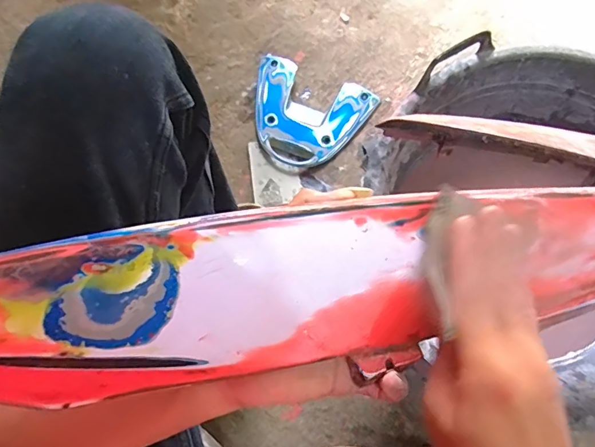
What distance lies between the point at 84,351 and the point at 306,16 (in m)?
0.775

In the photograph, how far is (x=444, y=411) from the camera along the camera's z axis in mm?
234

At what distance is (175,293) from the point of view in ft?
0.731

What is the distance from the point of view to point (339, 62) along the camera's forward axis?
80.2 cm

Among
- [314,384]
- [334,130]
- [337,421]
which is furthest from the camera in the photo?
[334,130]

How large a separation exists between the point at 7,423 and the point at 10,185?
14.6 cm

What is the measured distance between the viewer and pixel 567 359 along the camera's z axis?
603mm

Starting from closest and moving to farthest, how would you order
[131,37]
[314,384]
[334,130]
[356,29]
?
[314,384] → [131,37] → [334,130] → [356,29]

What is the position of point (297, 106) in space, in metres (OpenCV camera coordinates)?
(0.000, -0.200, 0.757)

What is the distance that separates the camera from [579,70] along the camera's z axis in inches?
23.46

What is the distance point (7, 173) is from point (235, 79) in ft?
1.834

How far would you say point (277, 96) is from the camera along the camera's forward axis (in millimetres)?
754

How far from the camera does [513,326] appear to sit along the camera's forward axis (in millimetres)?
241

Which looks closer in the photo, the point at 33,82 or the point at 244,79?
the point at 33,82

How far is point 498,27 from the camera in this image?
32.14 inches

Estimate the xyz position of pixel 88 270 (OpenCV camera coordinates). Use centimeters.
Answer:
(-10.3, 2.3, 21.9)

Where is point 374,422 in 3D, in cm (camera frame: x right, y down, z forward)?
(11.2, 28.9, 64.6)

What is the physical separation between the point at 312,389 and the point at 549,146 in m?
0.270

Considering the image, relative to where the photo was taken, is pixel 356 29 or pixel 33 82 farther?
pixel 356 29

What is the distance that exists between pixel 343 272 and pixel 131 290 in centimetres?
11.0

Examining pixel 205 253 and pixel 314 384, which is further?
pixel 314 384

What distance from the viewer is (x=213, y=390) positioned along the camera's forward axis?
243mm

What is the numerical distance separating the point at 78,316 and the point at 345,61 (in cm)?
70.5
